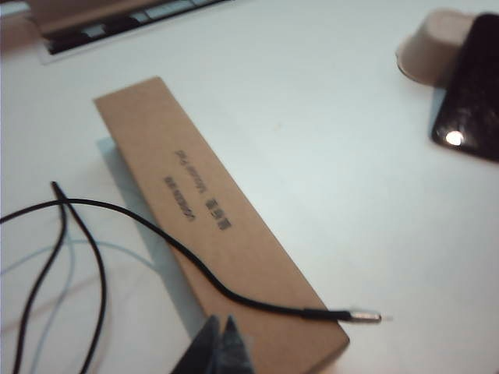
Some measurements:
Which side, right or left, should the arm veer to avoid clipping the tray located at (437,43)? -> left
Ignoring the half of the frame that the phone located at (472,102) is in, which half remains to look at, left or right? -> left
